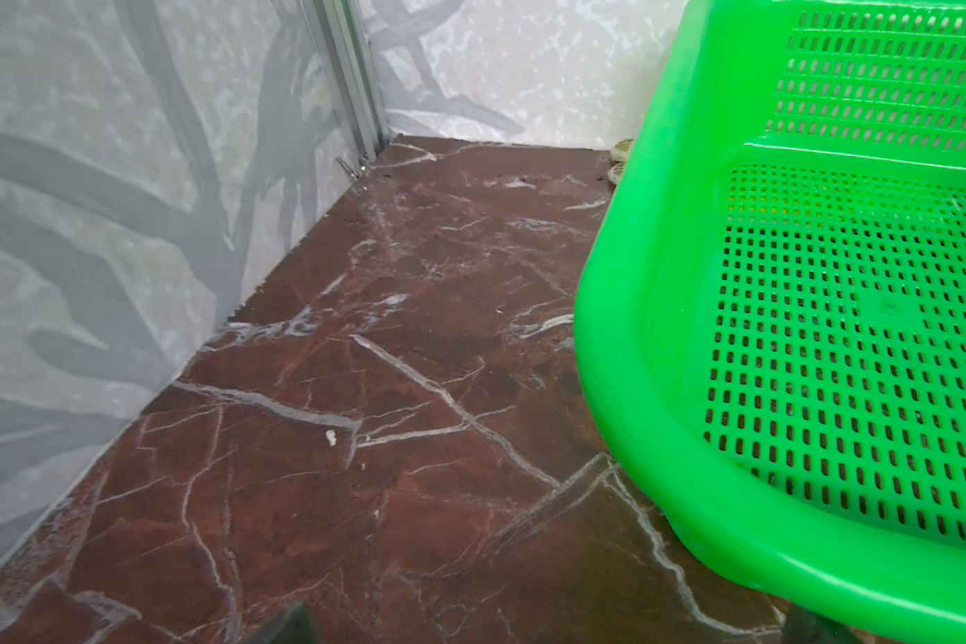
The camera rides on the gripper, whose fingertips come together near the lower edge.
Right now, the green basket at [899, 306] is 248 millimeters from the gripper tips.
